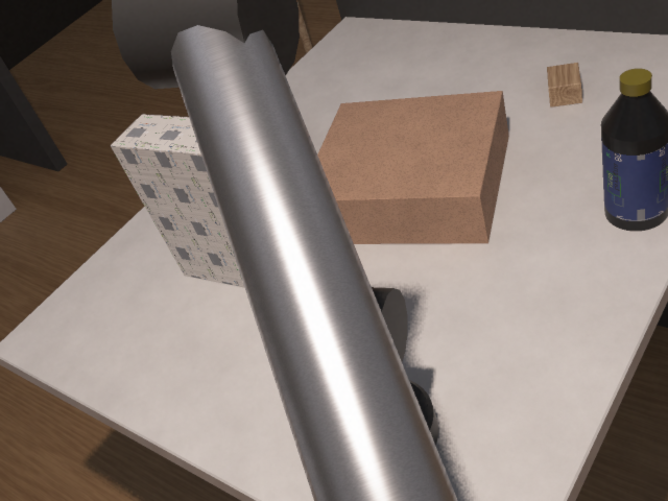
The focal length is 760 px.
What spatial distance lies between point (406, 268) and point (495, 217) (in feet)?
0.417

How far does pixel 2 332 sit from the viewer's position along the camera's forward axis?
207.0 cm

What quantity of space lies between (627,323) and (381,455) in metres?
0.533

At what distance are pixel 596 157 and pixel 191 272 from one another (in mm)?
533

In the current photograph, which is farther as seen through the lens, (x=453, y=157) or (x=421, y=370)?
(x=453, y=157)

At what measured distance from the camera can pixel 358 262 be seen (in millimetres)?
346

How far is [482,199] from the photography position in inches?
33.46

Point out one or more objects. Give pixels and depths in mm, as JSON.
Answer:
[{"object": "block", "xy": [564, 85], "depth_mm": 1016}, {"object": "box", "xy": [418, 167], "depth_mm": 902}, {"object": "bottle", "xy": [636, 156], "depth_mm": 767}]

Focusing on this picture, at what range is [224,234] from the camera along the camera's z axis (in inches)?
34.45

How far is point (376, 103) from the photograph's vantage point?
40.56 inches

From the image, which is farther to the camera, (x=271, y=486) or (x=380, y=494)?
(x=271, y=486)

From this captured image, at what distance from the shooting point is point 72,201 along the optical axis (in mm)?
2470

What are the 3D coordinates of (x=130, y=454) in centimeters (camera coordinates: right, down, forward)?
(-44.0, 44.3, 164.0)

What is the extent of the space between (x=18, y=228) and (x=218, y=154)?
7.525ft

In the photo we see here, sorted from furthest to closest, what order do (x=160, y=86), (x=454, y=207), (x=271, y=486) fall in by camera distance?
(x=454, y=207), (x=271, y=486), (x=160, y=86)

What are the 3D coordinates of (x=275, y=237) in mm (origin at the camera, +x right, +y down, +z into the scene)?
(-26, -6, 335)

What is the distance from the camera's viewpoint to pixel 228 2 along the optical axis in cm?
37.9

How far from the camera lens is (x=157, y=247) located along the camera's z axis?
105.2 cm
